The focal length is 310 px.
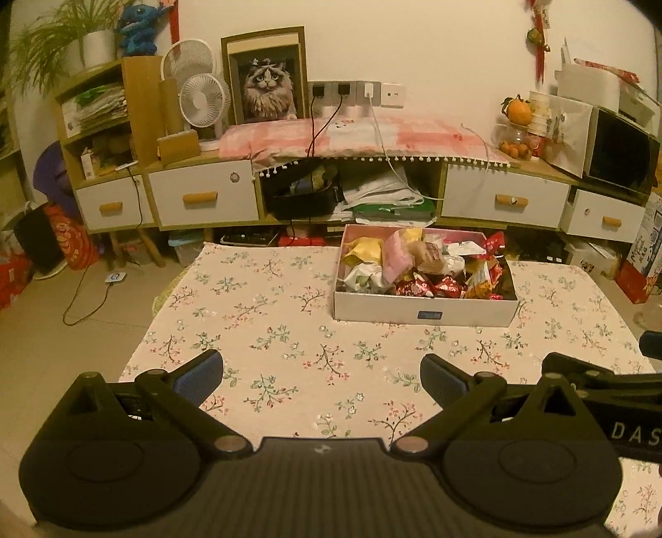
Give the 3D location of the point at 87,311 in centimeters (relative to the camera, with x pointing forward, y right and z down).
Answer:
(90.1, -86.9, 10.4)

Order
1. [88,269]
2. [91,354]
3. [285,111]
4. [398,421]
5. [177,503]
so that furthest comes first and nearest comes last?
[88,269]
[285,111]
[91,354]
[398,421]
[177,503]

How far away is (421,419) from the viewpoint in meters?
0.280

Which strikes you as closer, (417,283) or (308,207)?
(417,283)

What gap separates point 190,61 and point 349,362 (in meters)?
1.118

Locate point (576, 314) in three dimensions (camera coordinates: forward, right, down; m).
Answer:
(0.376, 0.418, 0.051)

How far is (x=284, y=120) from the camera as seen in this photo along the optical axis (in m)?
0.900

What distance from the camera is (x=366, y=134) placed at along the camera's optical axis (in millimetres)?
800

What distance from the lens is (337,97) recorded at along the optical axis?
3.018ft

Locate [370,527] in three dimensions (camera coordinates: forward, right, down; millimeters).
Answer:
(38, 8, 39)

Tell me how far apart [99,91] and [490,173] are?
126.7 cm

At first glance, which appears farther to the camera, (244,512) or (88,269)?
(88,269)

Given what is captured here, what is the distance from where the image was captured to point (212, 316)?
0.411m

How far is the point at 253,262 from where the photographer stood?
0.521 metres

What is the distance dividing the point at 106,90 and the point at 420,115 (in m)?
1.083

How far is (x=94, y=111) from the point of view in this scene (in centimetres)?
68.4

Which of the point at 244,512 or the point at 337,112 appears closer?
the point at 244,512

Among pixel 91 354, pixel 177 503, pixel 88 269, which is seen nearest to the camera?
pixel 177 503

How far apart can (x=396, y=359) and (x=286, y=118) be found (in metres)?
0.933

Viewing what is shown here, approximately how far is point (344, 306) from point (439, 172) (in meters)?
0.620

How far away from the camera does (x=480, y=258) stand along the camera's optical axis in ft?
1.370

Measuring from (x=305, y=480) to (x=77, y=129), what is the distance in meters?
1.250

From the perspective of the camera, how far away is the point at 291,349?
0.362 m
